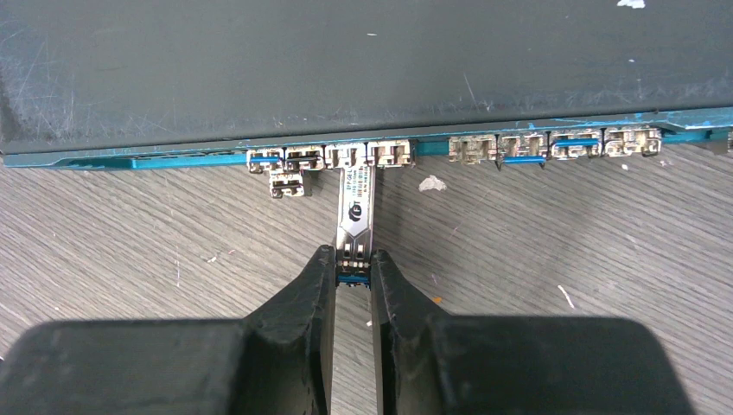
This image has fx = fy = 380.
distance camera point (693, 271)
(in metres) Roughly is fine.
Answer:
0.13
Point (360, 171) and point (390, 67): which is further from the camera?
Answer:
point (360, 171)
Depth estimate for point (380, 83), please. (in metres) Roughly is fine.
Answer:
0.11
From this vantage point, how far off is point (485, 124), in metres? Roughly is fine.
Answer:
0.10
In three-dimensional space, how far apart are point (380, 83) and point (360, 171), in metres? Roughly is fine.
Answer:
0.04
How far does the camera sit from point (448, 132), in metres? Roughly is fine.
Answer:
0.11
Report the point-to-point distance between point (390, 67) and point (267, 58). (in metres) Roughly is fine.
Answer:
0.04
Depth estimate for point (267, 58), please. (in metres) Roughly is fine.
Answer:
0.12
